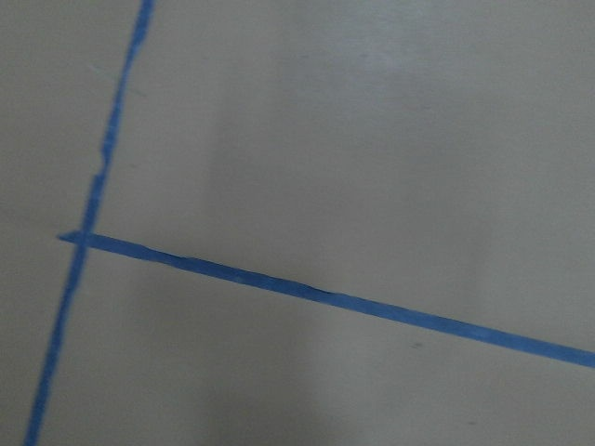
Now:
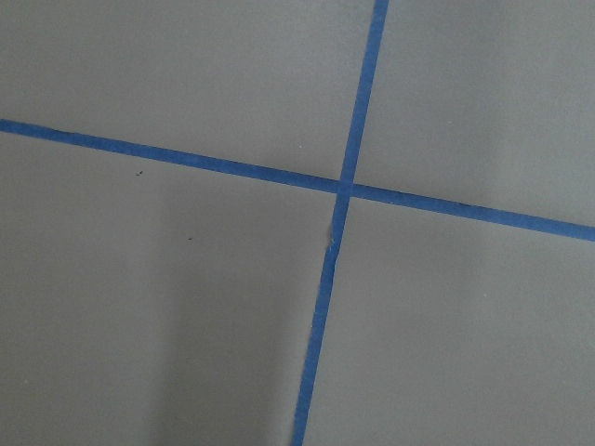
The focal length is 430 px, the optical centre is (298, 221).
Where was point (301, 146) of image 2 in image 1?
out of view
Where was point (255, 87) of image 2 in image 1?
[564, 257]
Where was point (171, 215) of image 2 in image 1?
[462, 398]
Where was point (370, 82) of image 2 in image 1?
out of view
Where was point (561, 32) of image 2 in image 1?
out of view
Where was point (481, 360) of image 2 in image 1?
out of view
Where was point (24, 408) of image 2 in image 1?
out of view
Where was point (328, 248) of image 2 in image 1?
out of view
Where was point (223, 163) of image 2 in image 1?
[525, 342]
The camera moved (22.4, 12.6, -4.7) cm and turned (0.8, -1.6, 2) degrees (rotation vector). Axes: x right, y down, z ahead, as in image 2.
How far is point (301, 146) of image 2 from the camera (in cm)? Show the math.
Same point in image 1: out of view, so can't triangulate
Depth: about 33.0 cm
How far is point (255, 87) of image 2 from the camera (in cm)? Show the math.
Same point in image 1: (564, 257)
Lens distortion: small
Without the rotation = (564, 257) rotated by (-0.8, 1.6, -2) degrees = (582, 254)
Disparity in x = 582 - 255 = 327 px
Pixels from centre = 582 - 298 = 284 px
Depth = (focal length * move right - pixels from centre * move ahead) / disparity = (430 * 22.4 - 284 * (-4.7)) / 327 = (9632 - (-1334.8)) / 327 = 10966.8 / 327 = 33.5 cm
